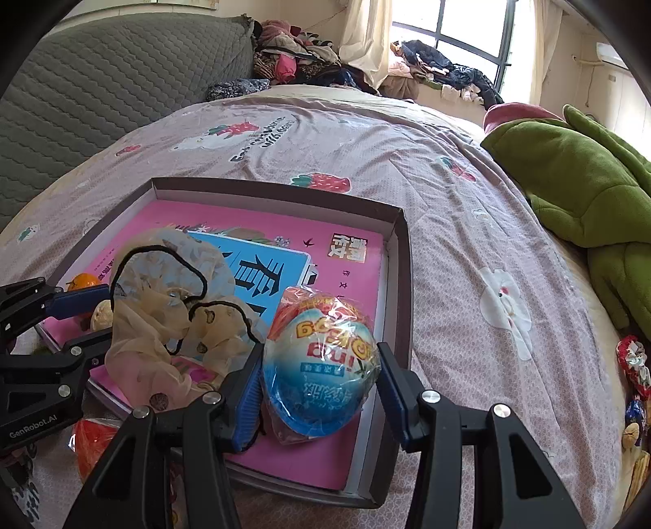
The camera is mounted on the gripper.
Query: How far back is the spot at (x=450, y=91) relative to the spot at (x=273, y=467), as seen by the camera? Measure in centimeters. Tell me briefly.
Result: Around 158.5 centimeters, I think.
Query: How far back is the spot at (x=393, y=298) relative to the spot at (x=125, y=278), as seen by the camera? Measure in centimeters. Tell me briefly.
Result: Around 8.6 centimeters, I think.
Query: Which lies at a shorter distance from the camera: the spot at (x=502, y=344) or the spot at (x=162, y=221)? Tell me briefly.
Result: the spot at (x=502, y=344)
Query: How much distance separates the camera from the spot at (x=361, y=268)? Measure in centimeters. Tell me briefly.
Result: 19.8 centimeters, roughly.
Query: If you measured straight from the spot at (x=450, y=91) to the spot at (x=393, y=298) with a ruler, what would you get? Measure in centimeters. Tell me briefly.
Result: That's roughly 273.9 centimeters.
